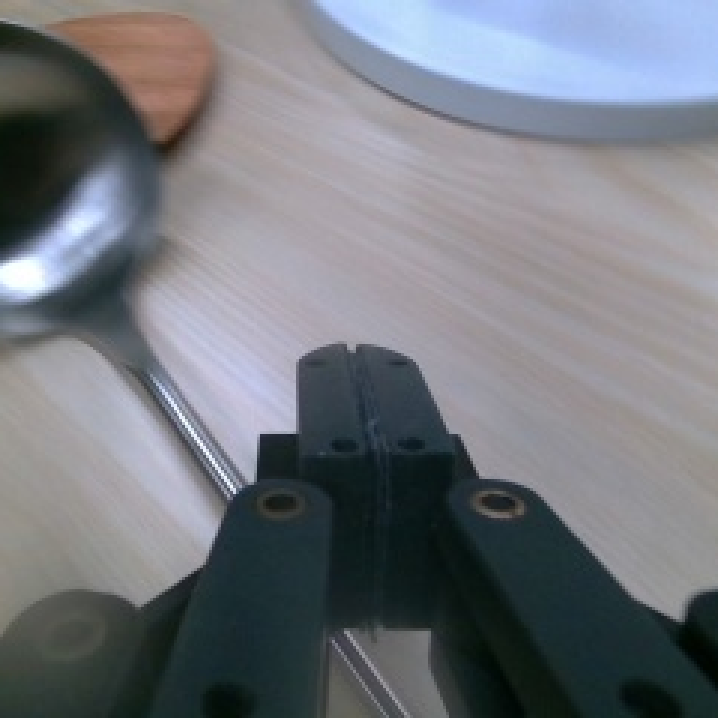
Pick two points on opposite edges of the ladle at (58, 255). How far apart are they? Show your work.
True size ≈ 6.2 cm
Edge pixels: (12, 335), (138, 121)
Apparent size = √((138 − 12)² + (335 − 121)²) = 248 px
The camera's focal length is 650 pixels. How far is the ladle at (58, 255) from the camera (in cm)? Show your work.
Distance from the camera = focal length × true size / apparent size = 650 × 6.2 / 248 = 16.2 cm
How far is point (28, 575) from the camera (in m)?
0.13
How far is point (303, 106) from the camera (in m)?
0.20
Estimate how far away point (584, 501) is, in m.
0.13
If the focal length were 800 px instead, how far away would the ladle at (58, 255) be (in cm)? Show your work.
Distance from the camera = focal length × true size / apparent size = 800 × 6.2 / 248 = 20.0 cm
